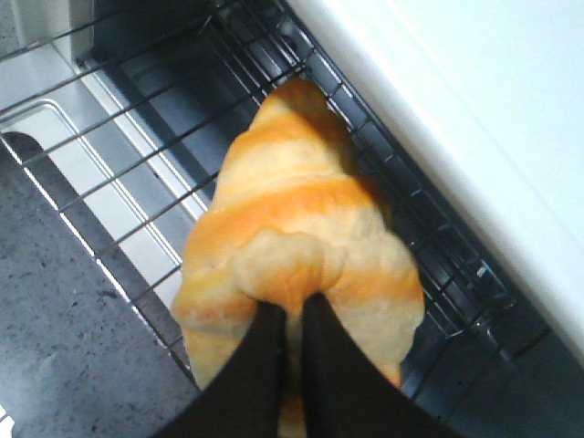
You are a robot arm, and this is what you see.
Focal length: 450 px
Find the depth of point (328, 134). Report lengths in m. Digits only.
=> 0.138
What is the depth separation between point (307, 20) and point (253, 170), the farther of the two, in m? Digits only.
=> 0.026
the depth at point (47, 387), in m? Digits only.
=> 0.221
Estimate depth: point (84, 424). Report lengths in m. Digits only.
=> 0.222
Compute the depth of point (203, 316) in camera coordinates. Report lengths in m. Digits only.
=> 0.119
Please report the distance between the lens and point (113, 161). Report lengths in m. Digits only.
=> 0.232
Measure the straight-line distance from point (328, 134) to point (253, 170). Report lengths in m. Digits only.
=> 0.026
